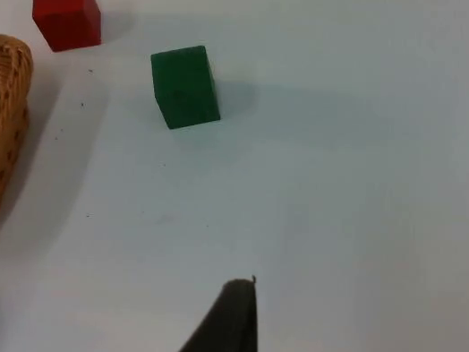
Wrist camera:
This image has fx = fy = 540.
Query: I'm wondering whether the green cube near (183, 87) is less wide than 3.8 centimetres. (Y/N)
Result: N
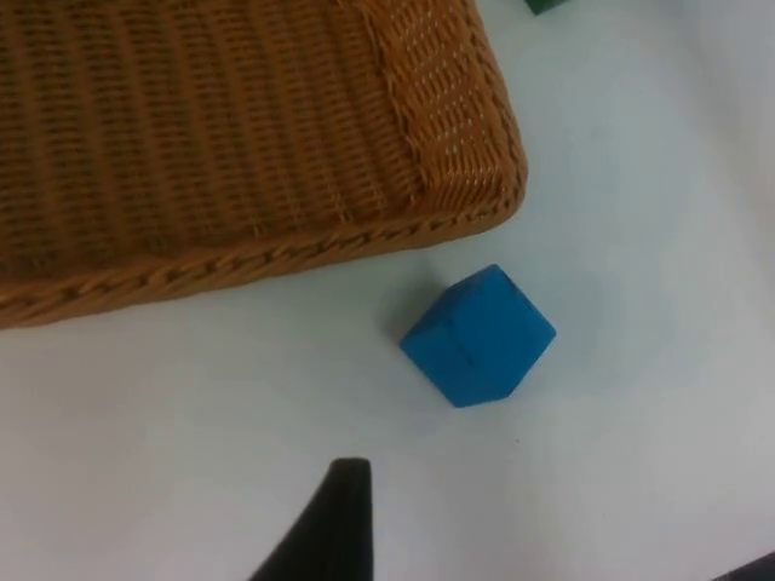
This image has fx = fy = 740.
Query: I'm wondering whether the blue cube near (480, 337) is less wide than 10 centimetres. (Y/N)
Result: Y
